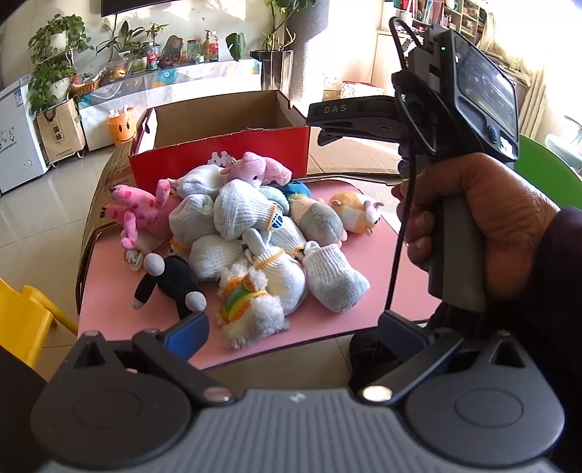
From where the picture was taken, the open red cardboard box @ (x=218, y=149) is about 41 cm away.
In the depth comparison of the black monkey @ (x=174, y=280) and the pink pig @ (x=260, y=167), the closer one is the black monkey.
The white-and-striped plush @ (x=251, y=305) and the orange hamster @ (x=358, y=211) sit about 25 cm from each other.
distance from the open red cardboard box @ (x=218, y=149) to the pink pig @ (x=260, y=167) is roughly 9 cm
